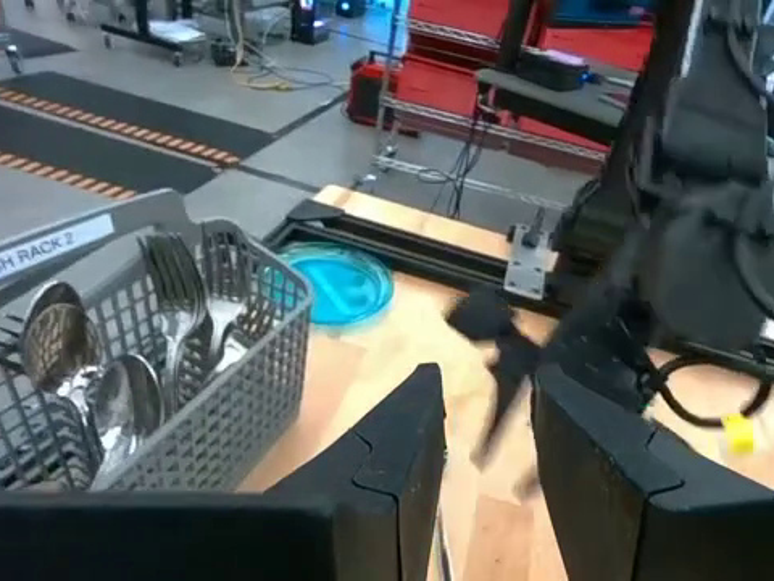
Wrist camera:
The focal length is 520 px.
**Looking at this photo, what's the depth of the handle at (18, 260)?
[A] 256 millimetres [B] 499 millimetres**
A

**Left or right of the claw is the handle at (18, 260)?
[A] left [B] right**
A

